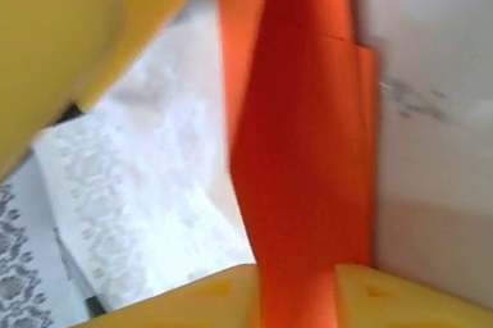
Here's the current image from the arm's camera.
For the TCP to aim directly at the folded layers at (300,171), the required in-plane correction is 0 centimetres left and 2 centimetres up.
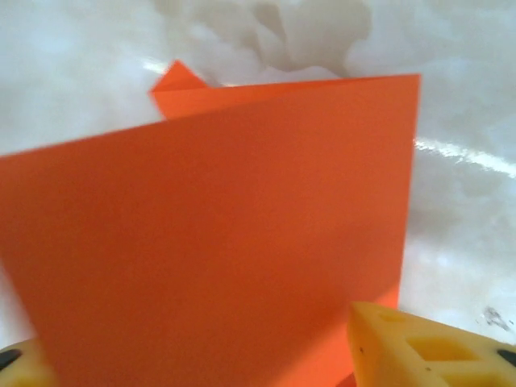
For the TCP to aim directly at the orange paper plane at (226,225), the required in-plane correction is 1 centimetre left and 4 centimetres up.
